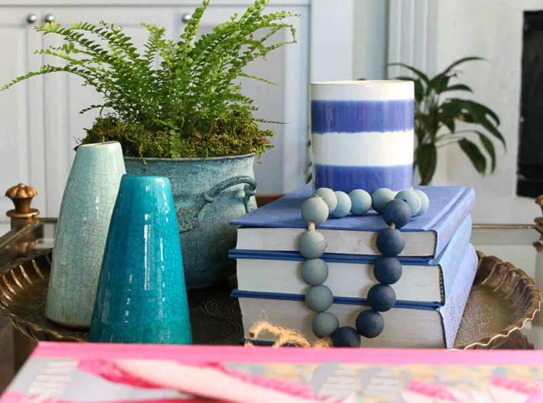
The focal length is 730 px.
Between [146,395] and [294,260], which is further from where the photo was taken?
[294,260]

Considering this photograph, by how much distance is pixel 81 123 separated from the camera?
210cm

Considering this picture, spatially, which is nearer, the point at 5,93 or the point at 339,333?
the point at 339,333

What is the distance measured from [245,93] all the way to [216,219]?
1.46 m

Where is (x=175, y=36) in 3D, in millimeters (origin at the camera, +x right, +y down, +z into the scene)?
(-276, -472, 2090)

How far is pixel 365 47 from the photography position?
2.27 m

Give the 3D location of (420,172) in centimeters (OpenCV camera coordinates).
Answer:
(41, -8, 199)

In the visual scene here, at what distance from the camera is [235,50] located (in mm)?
680

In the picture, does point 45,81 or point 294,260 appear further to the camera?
point 45,81

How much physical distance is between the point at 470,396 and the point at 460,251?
1.13 feet

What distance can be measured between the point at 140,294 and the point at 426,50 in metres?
1.93

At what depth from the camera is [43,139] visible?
2105 millimetres

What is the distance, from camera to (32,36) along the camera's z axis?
82.0 inches

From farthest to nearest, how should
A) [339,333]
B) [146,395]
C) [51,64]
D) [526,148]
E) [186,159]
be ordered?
[526,148] > [51,64] > [186,159] > [339,333] > [146,395]

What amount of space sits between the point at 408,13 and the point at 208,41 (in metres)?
1.68

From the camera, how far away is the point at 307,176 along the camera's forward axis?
2084 millimetres

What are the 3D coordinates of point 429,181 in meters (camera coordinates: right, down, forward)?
(0.44, -0.06, 2.01)

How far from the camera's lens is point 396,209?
0.53 m

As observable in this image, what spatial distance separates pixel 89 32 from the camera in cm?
199

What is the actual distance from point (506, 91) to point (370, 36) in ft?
1.63

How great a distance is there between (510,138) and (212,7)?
1.07 metres

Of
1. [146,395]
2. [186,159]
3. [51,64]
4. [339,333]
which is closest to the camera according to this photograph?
[146,395]

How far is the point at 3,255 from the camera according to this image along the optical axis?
0.89m
